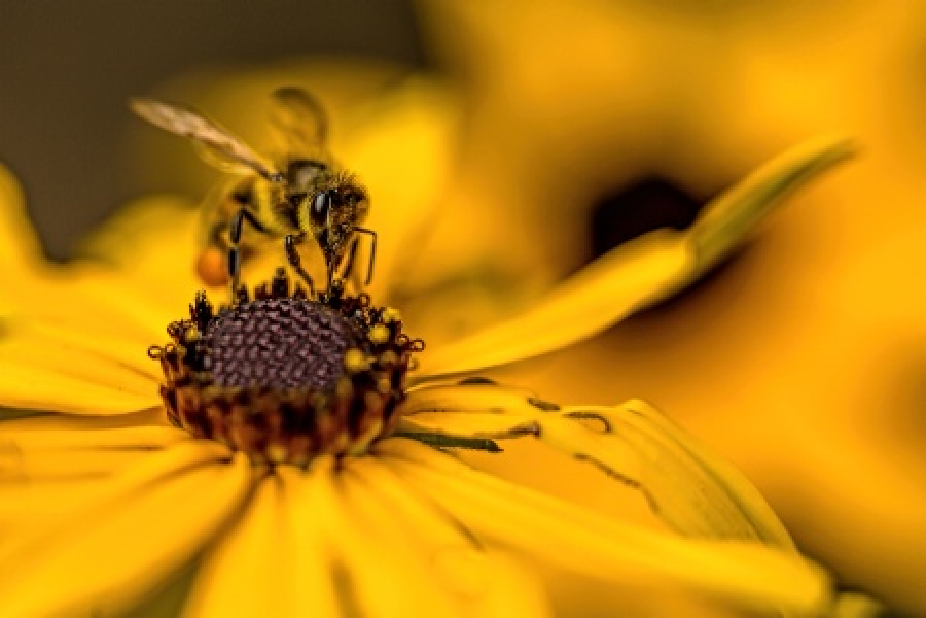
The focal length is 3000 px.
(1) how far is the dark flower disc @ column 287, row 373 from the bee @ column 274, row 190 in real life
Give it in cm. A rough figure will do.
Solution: 2 cm
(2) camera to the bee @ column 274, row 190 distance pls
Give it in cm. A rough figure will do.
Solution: 20 cm
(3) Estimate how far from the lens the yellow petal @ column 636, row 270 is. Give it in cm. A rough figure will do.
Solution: 19 cm
